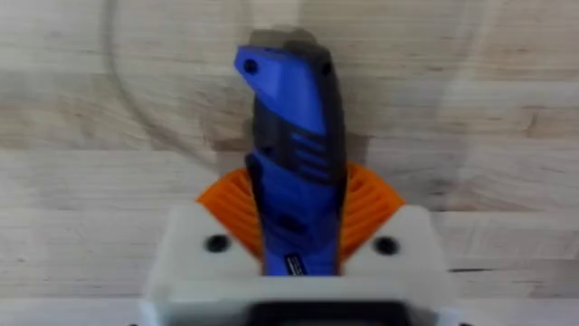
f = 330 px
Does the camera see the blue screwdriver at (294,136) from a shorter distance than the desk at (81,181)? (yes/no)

Yes.

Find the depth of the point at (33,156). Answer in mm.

201 millimetres.

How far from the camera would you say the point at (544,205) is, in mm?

228 millimetres.

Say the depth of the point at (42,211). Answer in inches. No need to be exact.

9 inches.

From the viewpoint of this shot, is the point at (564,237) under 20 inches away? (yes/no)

Yes.

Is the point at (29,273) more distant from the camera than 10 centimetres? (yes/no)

Yes.

